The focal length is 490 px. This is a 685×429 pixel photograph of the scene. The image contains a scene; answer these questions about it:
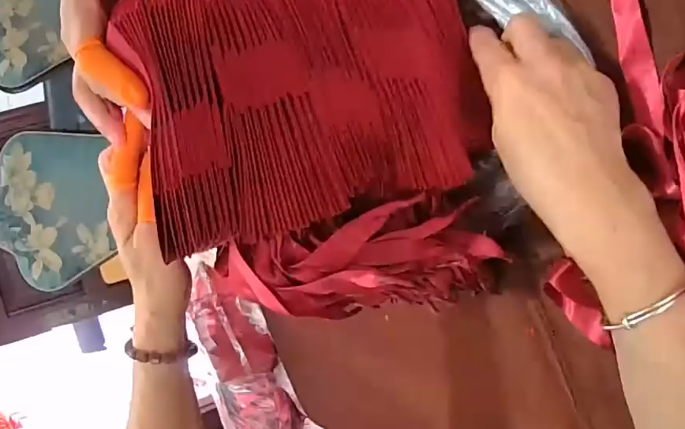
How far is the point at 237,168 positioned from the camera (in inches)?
9.83

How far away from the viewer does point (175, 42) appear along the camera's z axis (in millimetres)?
245

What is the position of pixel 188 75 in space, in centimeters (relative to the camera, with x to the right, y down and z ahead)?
(-8.4, -7.2, 24.4)

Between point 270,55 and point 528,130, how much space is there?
147mm

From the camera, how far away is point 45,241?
124.5 cm

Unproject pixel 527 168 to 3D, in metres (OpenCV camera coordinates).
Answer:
(0.089, -0.022, 0.222)

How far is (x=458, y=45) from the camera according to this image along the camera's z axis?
0.31m

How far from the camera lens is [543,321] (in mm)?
332

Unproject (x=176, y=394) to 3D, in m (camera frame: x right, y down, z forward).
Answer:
(-0.127, 0.133, 0.330)

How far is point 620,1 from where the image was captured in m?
0.21

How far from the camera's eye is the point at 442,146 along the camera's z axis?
291mm

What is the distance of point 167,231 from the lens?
23.7 centimetres

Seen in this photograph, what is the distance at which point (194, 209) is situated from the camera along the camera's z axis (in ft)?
0.78
